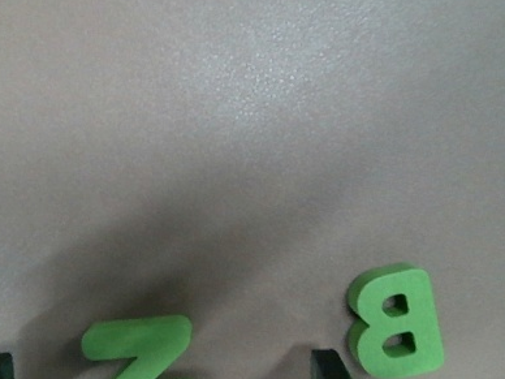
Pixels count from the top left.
Prompt: Lining up with the green letter at (395, 339) — what's the left/right and up/down move for the gripper?
(a) 7.1 cm left; 1.1 cm up
(b) 7.1 cm right; 1.1 cm up
Response: b

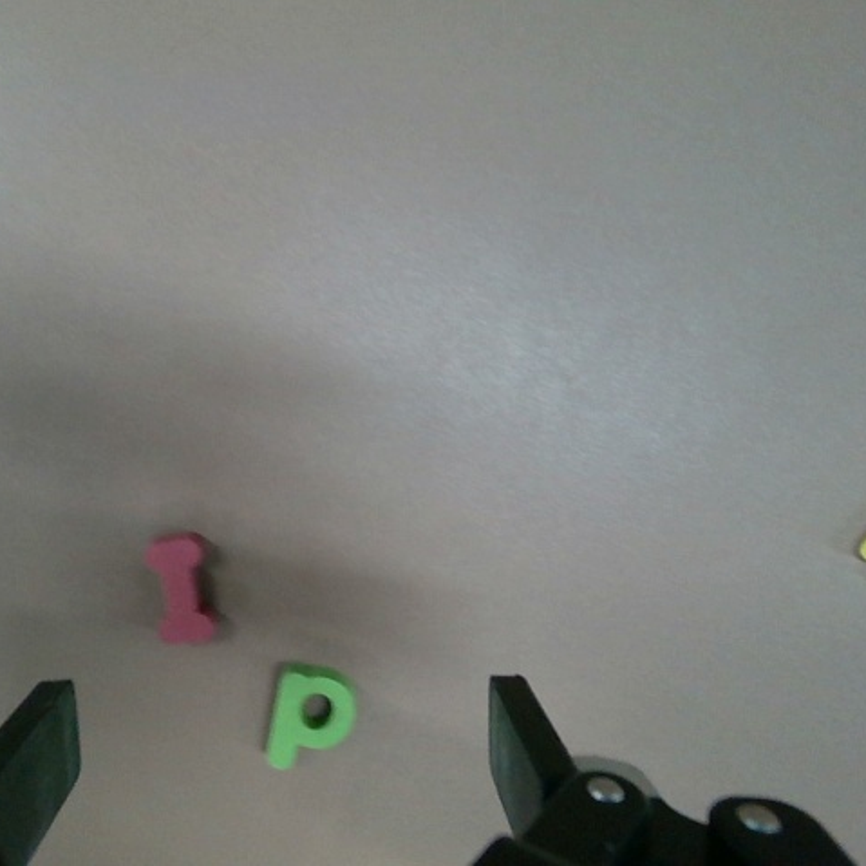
Prompt: Lining up with the green letter at (297, 729) — what's the left/right and up/down move for the gripper?
(a) 0.1 cm right; 3.7 cm down
(b) 0.1 cm right; 3.7 cm up
Response: a

